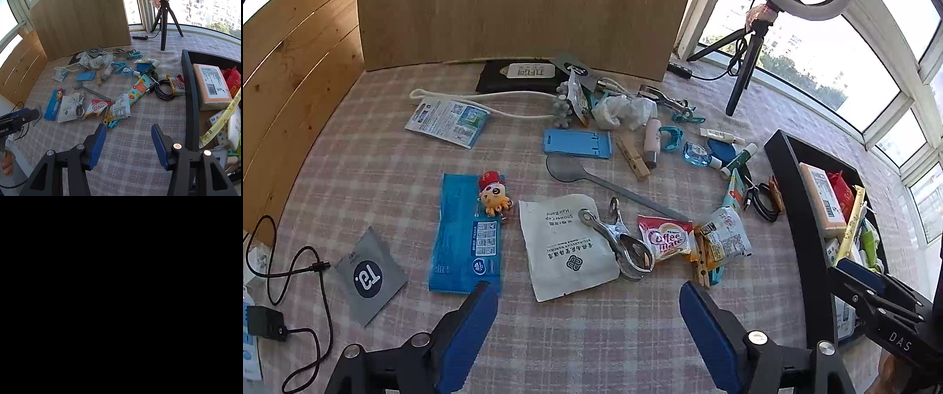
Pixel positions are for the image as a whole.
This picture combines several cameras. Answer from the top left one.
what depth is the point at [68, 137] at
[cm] approx. 26.5 centimeters
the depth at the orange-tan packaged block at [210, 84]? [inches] approx. 6.9 inches
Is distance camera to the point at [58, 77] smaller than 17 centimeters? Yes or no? no
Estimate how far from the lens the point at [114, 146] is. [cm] approx. 22.3 centimeters
